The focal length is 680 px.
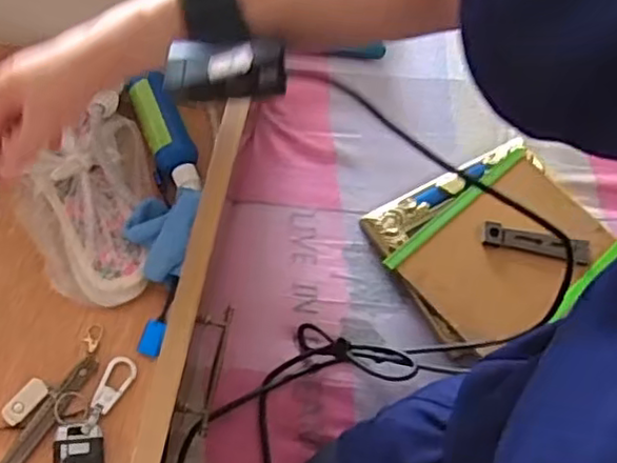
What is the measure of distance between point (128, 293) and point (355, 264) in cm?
20.6

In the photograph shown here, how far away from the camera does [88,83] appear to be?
43.7 centimetres

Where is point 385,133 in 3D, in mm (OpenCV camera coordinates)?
(68, -94, 671)

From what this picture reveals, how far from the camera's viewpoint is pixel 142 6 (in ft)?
1.35

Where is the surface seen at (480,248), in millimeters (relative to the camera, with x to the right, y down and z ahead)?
(141, 15, 621)

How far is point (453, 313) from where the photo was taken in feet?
1.97

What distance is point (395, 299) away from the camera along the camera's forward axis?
60.7 centimetres

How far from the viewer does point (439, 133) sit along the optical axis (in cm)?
68.7

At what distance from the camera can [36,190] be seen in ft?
1.76

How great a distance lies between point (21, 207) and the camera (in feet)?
1.77

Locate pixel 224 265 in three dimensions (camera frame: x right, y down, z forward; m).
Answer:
(-0.075, 0.030, 0.586)

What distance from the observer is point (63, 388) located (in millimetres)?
482

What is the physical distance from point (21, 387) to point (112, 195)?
0.17 m

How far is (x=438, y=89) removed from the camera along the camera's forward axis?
2.327ft
